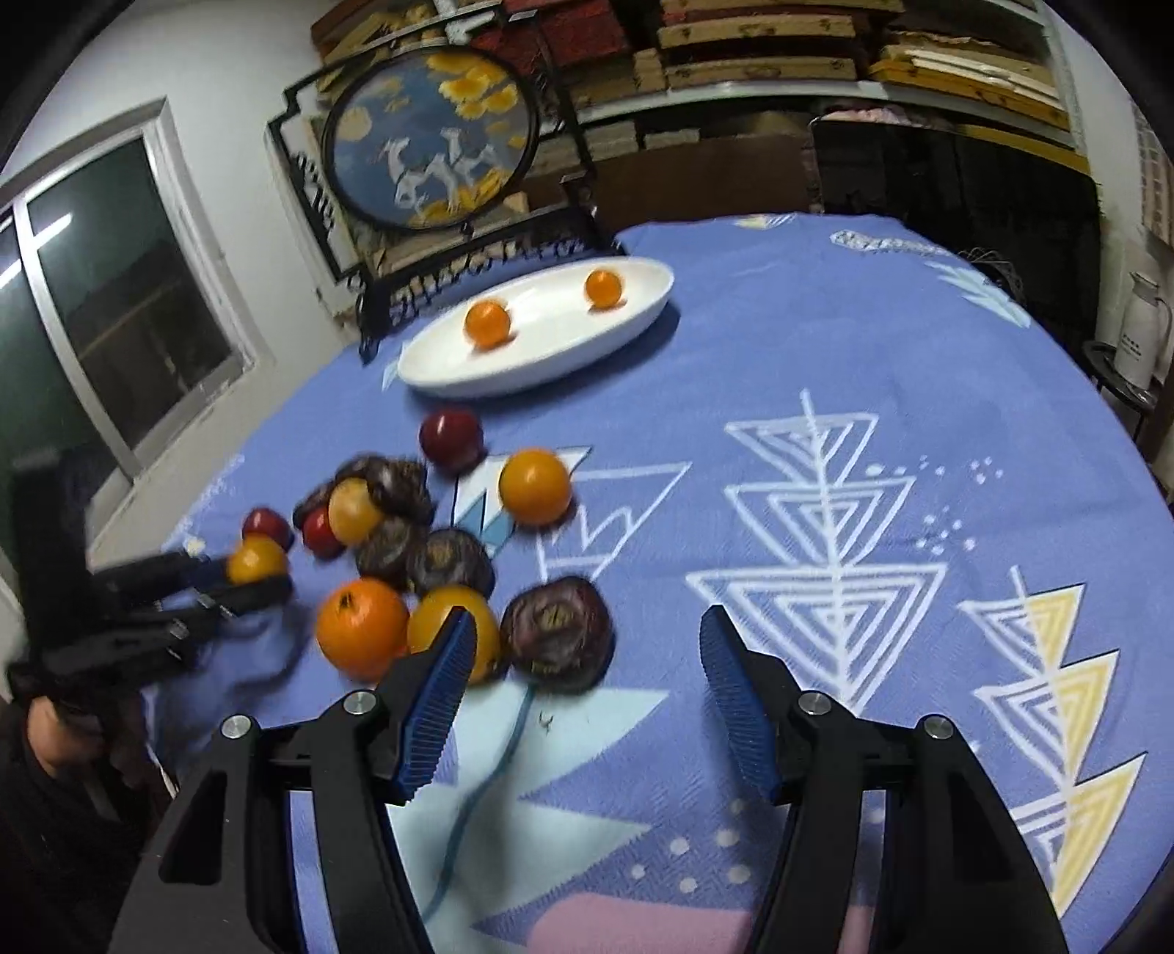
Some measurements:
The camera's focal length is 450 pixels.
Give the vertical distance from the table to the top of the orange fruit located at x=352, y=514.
About 0.035 meters

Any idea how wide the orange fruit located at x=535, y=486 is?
About 0.034 meters

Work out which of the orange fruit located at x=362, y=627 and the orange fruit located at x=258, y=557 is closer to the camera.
The orange fruit located at x=362, y=627

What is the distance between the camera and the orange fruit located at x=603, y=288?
About 0.387 meters

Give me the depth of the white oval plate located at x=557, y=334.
About 0.393 meters

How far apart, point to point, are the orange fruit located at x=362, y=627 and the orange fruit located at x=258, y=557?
About 0.086 meters

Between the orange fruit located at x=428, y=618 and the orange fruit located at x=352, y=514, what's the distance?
About 0.107 meters

